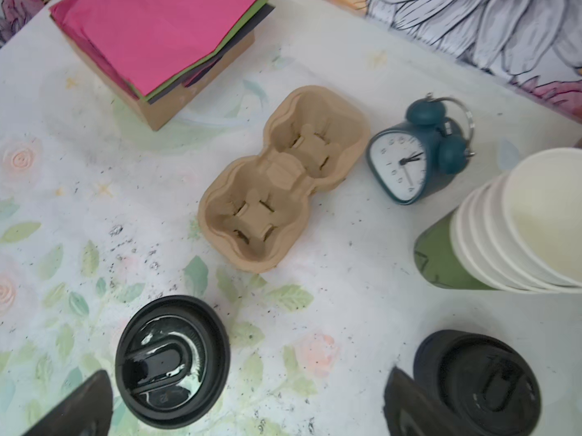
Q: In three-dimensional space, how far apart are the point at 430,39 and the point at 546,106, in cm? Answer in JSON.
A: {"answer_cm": 18.2}
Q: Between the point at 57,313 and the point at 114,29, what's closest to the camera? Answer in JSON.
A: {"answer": "point at 57,313"}
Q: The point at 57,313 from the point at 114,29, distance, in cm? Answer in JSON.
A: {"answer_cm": 36.3}
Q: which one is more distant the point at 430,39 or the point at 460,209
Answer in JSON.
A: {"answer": "point at 430,39"}
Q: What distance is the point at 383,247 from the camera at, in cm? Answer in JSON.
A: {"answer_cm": 35.3}
